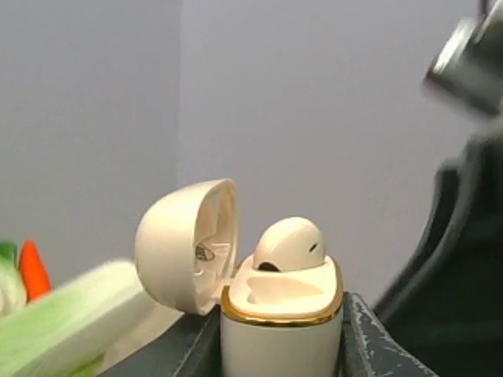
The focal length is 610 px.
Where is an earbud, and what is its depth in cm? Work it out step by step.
Position in the image: (289, 245)
Endpoints: (258, 245), (323, 245)
Size in the image = 323 - 258 = 65 px
Actual size ≈ 1.5 cm
Depth = focal length * actual size / size in the image = 610 * 1.5 / 65 = 14.1 cm
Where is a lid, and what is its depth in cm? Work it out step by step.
Position in the image: (187, 233)
Endpoints: (187, 186), (187, 312)
Size in the image = 312 - 186 = 126 px
Actual size ≈ 2.3 cm
Depth = focal length * actual size / size in the image = 610 * 2.3 / 126 = 11.1 cm
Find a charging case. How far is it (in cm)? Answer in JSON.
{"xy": [280, 318], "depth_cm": 10.2}
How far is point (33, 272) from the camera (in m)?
0.641
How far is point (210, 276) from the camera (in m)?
0.119
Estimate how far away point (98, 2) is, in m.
0.792
